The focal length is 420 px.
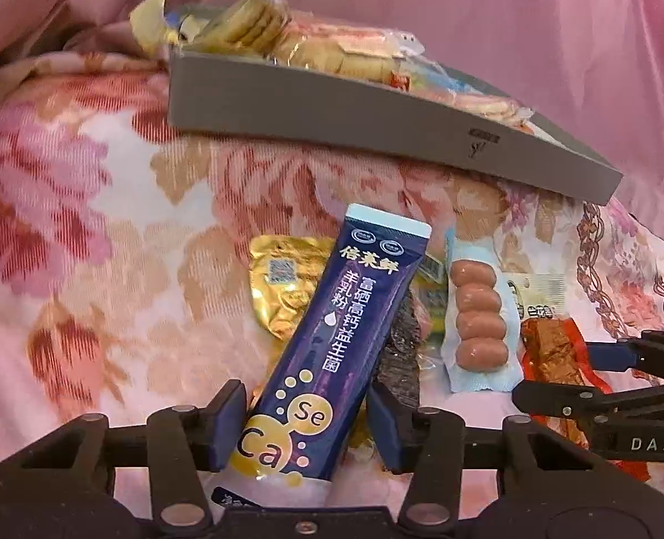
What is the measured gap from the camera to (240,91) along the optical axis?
16.7cm

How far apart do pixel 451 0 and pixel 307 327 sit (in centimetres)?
50.1

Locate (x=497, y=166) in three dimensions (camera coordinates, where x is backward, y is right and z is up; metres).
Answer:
(-0.240, 0.103, 0.065)

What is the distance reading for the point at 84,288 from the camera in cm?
15.4

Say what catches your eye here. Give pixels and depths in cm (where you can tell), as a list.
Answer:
- gold packet (285, 289): 18.3 cm
- dark dried-meat packet (399, 362)
- soft floral quilt (50, 243): 15.1 cm
- dark blue stick sachet (340, 332): 14.6 cm

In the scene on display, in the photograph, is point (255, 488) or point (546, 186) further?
point (546, 186)

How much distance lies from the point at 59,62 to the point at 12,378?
6.93 inches

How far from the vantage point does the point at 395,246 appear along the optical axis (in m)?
0.167

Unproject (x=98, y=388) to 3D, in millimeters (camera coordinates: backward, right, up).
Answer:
(-139, -90, -46)

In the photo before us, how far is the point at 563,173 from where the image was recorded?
261mm

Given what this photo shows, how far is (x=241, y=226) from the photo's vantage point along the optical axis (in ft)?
0.639

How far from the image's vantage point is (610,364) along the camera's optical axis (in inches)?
9.06

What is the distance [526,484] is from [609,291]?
1.210 ft

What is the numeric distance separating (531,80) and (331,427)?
0.628 meters

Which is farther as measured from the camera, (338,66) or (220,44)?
(338,66)

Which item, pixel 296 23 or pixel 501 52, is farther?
pixel 501 52

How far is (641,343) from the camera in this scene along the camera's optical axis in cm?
21.2

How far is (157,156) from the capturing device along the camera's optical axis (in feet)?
0.567
